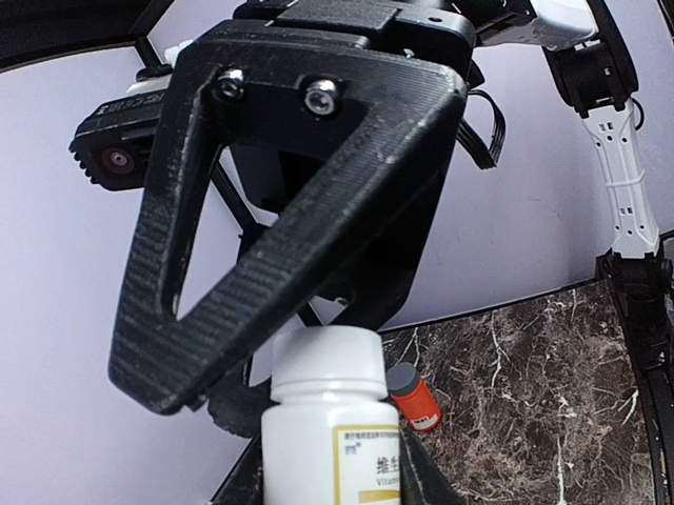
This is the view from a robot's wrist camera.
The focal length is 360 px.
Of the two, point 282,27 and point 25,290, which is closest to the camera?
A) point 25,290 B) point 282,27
B) point 282,27
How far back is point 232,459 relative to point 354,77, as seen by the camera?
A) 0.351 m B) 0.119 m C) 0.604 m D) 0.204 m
C) 0.604 m
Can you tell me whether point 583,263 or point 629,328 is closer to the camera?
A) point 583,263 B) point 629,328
B) point 629,328
